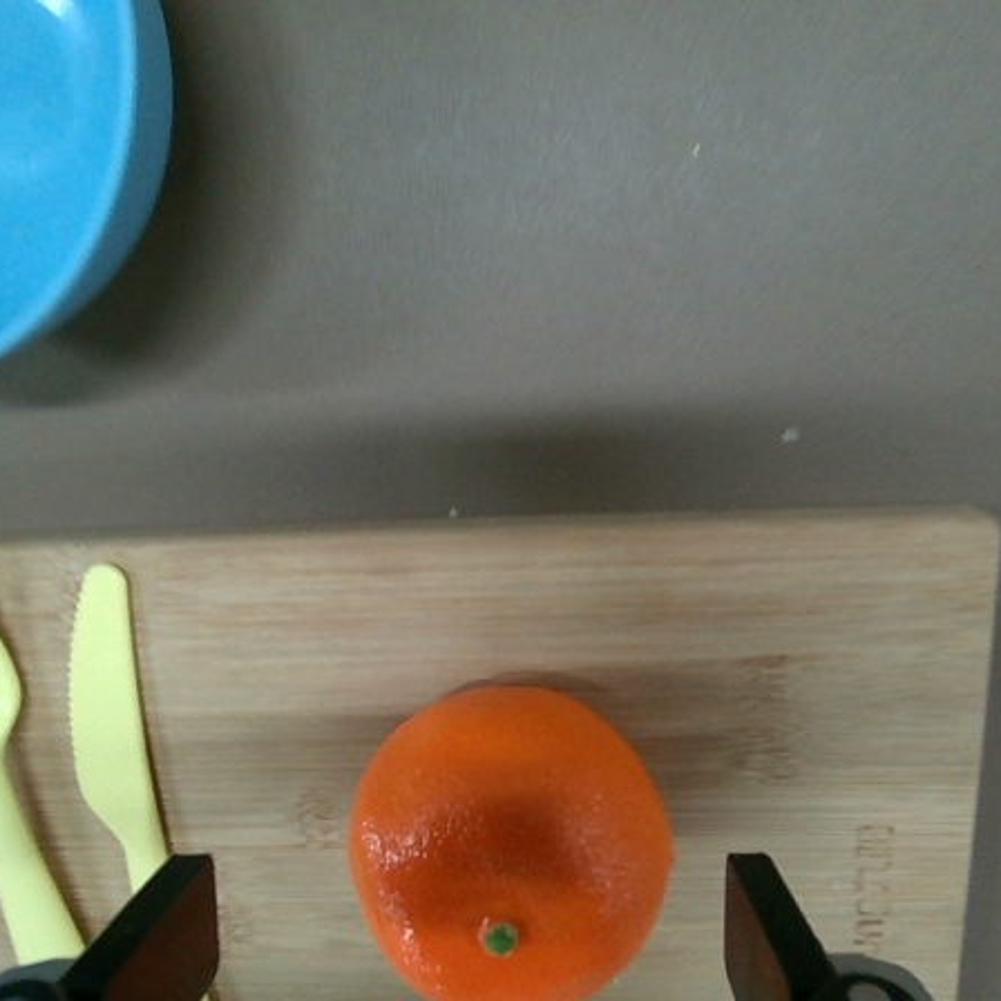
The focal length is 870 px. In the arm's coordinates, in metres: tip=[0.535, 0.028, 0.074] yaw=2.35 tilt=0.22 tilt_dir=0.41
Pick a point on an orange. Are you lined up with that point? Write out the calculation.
Orange: at (510, 850)
Where the gripper would land: (485, 813)
Error right in the picture ≈ 0.006 m
Error up in the picture ≈ -0.007 m
Picture right, in the arm's axes = (cos(yaw), sin(yaw)) = (cos(2.35), sin(2.35)) = (-0.703, 0.711)
Picture up, in the arm's axes = (-sin(yaw), cos(yaw)) = (-0.711, -0.703)
Move = error right · picture right + error up · picture up = 0.006 · (-0.703, 0.711) + (-0.007) · (-0.711, -0.703) = (0.001, 0.009) m
New position = tip + move = (0.535, 0.028) + (0.001, 0.009) = (0.536, 0.037) m
Distance to move = √(0.001² + 0.009²) = 0.009 m
Lined up (within 0.02 m)? 0.009 < 0.02, so yes
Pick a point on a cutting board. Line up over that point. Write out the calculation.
Cutting board: at (792, 651)
Where the gripper would land: (485, 813)
Error right in the picture ≈ 0.073 m
Error up in the picture ≈ 0.015 m
Picture right, in the arm's axes = (cos(yaw), sin(yaw)) = (cos(2.35), sin(2.35)) = (-0.703, 0.711)
Picture up, in the arm's axes = (-sin(yaw), cos(yaw)) = (-0.711, -0.703)
Move = error right · picture right + error up · picture up = 0.073 · (-0.703, 0.711) + 0.015 · (-0.711, -0.703) = (-0.062, 0.041) m
New position = tip + move = (0.535, 0.028) + (-0.062, 0.041) = (0.473, 0.069) m
Distance to move = √((-0.062)² + 0.041²) = 0.074 m
Lined up already (within 0.02 m)? 0.074 ≥ 0.02, so no
